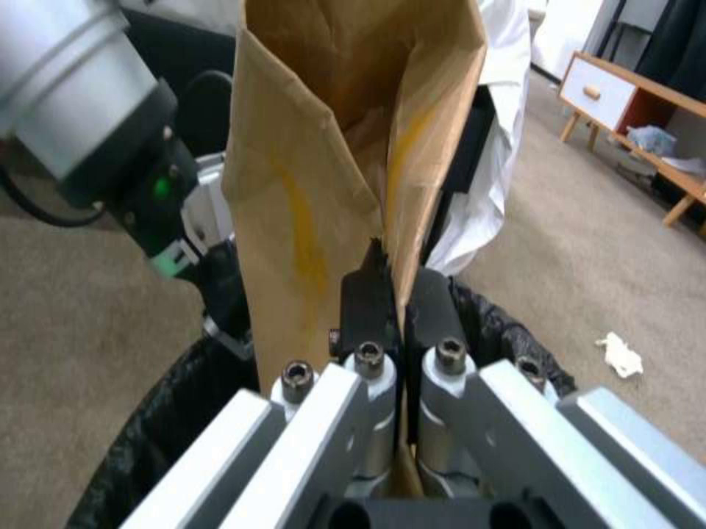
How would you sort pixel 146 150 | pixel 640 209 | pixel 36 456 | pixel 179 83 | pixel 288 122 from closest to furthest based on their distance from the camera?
1. pixel 288 122
2. pixel 146 150
3. pixel 36 456
4. pixel 179 83
5. pixel 640 209

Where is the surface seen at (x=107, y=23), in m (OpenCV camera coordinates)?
(-0.114, -0.084, 0.164)

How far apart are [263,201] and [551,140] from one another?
2445mm

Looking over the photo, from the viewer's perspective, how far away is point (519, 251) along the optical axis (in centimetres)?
112.6

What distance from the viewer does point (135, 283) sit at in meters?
0.66

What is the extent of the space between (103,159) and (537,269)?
1.14 meters

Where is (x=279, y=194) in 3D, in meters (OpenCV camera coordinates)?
(-0.028, -0.020, 0.135)

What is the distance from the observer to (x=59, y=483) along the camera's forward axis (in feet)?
1.43

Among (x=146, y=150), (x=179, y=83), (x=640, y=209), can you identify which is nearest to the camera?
(x=146, y=150)

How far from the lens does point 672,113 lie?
70.76 inches

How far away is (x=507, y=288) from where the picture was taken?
975mm

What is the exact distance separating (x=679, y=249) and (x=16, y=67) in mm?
2006

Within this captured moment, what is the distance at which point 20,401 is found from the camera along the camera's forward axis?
19.07 inches

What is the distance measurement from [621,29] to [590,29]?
27.8 centimetres

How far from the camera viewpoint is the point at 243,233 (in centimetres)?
15.0

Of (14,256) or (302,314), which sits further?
(14,256)

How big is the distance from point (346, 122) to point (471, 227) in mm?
728

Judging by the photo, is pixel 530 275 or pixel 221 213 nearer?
pixel 221 213

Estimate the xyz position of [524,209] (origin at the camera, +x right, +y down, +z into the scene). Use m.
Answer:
(0.655, -0.159, 1.368)

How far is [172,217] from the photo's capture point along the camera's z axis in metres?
0.19

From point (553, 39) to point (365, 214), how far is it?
4642 mm

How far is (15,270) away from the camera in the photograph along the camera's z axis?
62.1cm

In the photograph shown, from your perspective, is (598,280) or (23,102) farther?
(598,280)
